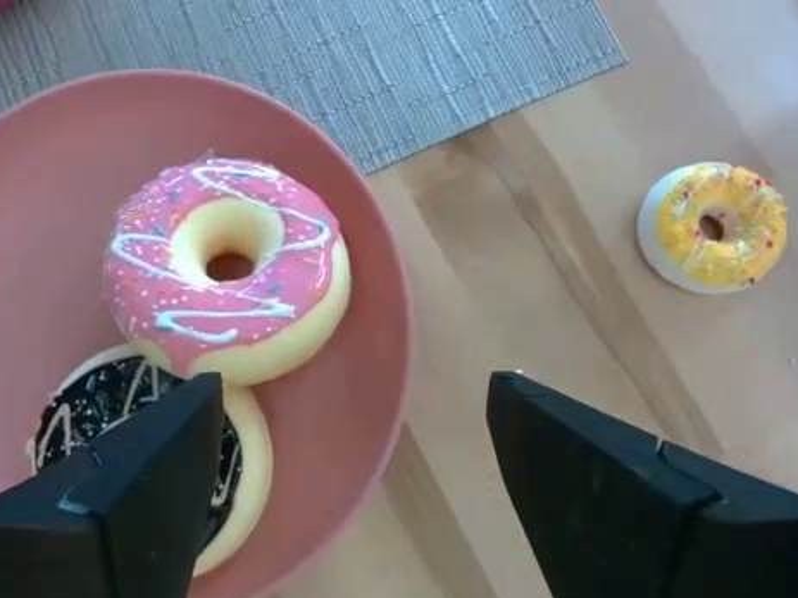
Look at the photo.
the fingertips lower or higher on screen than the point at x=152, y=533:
higher
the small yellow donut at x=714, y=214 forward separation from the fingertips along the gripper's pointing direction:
4.4 inches
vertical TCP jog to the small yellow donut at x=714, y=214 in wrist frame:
0.6 inches up
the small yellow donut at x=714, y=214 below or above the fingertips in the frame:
above
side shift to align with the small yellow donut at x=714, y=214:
5.5 inches to the right
